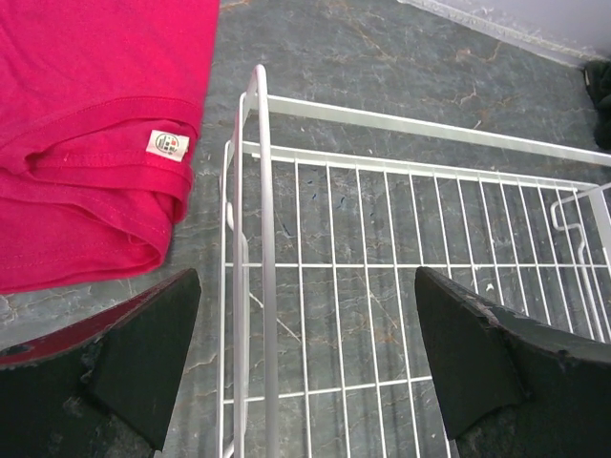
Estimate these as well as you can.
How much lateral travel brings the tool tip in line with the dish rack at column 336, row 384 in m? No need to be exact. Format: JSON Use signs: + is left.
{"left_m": -0.02}
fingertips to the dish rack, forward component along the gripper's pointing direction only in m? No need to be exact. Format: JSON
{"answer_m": 0.01}
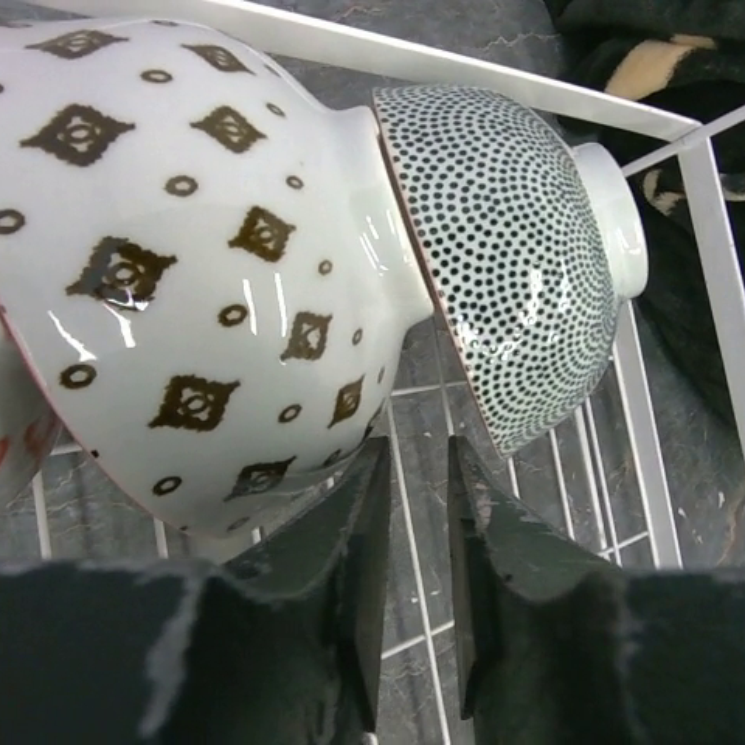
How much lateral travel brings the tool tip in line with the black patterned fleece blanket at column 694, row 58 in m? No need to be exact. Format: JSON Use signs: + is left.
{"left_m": -0.14}
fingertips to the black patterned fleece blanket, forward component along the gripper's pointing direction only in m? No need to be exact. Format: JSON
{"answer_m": 0.23}
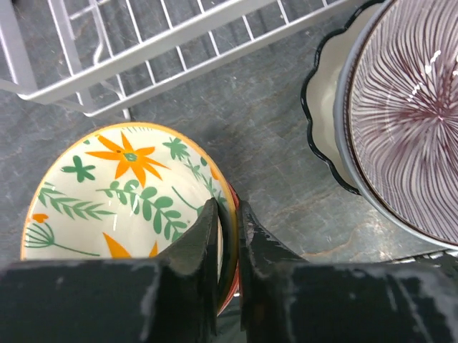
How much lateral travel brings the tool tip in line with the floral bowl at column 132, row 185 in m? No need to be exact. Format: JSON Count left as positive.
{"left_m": 0.06}
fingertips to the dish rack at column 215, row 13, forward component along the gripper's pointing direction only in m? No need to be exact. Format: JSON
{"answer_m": 0.06}
